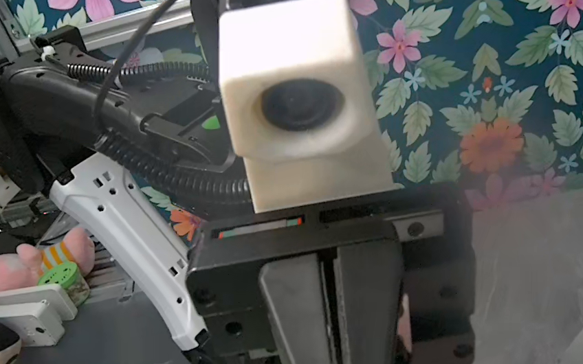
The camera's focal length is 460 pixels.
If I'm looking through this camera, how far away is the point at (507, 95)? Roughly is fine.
70 cm
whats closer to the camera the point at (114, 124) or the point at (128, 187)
the point at (114, 124)
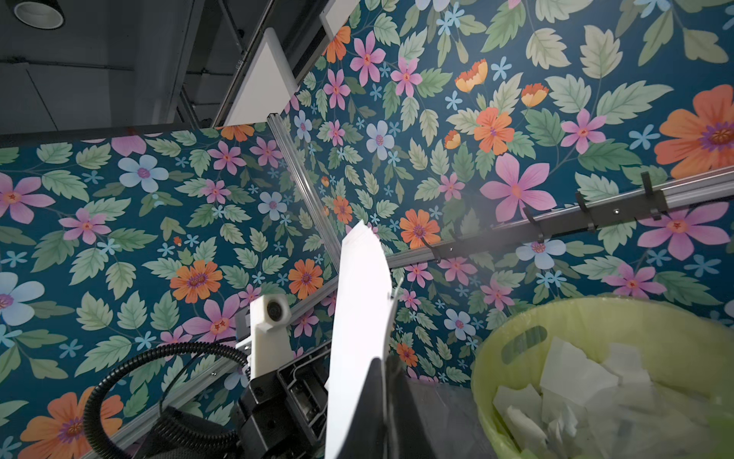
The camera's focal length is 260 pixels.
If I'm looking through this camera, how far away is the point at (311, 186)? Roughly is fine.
86 cm
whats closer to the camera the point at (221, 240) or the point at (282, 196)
the point at (221, 240)
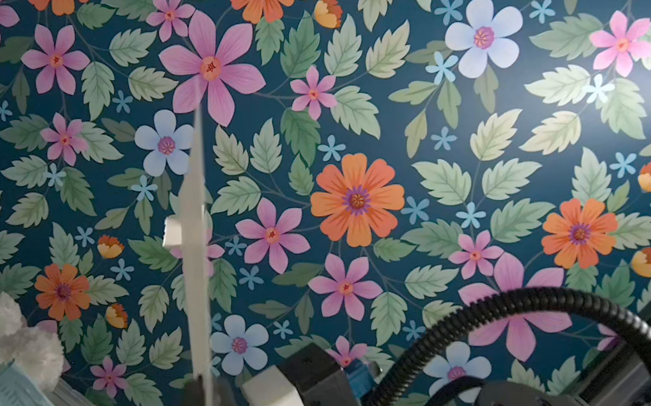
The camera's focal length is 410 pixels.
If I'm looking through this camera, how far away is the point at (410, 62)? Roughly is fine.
57 cm
